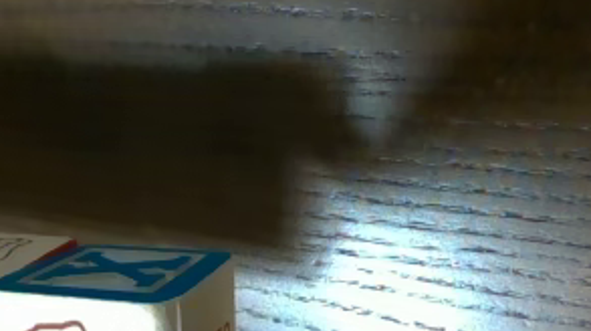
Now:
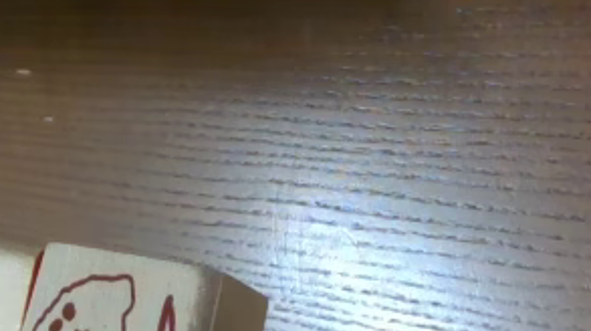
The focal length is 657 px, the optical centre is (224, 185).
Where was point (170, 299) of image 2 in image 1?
moved
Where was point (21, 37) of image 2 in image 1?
out of view
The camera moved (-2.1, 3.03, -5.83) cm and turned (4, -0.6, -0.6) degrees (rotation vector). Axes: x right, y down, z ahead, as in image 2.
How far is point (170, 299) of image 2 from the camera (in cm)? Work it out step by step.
In image 1: it moved, so can't triangulate
Estimated depth ~ 9.3 cm
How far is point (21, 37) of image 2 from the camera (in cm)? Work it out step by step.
In image 1: out of view, so can't triangulate
Estimated depth ~ 21.4 cm
